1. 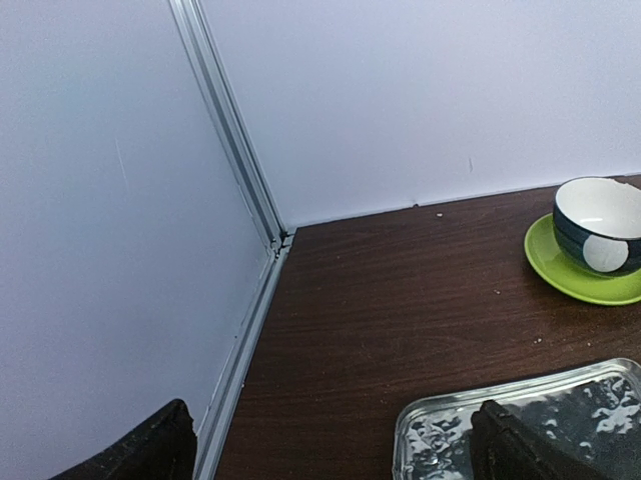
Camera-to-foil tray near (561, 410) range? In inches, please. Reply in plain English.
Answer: Close to 6.8 in.
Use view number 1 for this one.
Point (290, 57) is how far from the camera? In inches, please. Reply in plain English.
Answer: It's 15.7 in away.
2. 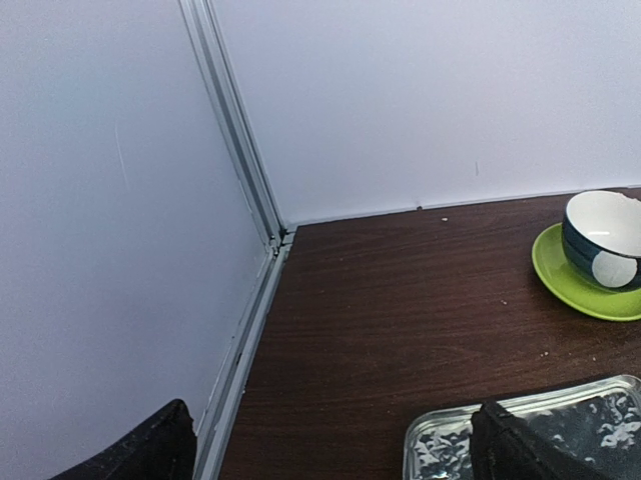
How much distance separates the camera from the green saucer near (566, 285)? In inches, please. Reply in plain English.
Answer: 10.3 in or so.
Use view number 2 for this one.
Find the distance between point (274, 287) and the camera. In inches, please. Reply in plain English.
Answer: Around 15.0 in.
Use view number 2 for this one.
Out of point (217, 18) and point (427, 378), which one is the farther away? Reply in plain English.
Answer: Farther: point (217, 18)
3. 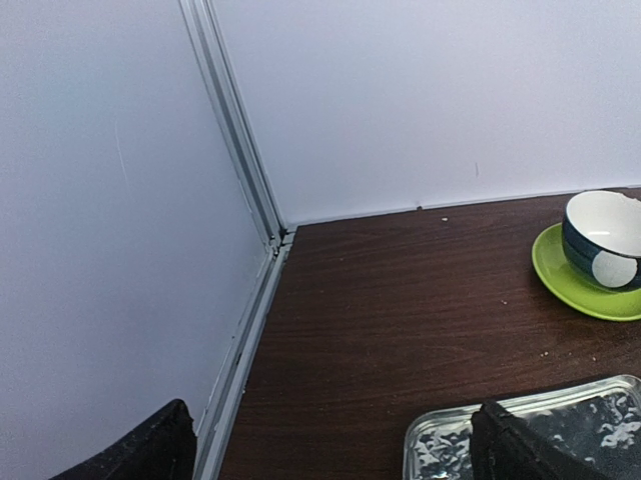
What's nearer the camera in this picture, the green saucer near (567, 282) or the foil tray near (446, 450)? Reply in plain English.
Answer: The foil tray, I think.
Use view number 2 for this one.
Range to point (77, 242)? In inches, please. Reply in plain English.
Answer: About 7.3 in from the camera.
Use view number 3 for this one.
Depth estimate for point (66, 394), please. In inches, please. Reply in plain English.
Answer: The camera is 5.9 in from point (66, 394).
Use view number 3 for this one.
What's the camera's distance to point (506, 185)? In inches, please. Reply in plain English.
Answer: Close to 17.4 in.
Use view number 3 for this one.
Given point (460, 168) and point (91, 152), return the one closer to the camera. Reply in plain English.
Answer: It's point (91, 152).
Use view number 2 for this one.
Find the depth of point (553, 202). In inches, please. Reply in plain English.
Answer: That's 15.3 in.
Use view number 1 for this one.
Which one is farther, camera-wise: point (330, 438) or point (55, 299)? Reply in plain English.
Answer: Farther: point (330, 438)
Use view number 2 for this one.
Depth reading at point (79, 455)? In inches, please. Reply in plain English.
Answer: Approximately 5.6 in.
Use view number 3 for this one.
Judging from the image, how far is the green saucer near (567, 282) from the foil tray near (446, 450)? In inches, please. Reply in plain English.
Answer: It comes to 7.7 in.
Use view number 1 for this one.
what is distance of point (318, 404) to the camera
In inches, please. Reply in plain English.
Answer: Looks like 9.6 in.
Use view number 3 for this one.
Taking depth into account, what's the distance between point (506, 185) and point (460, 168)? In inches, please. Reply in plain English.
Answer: About 3.1 in apart.
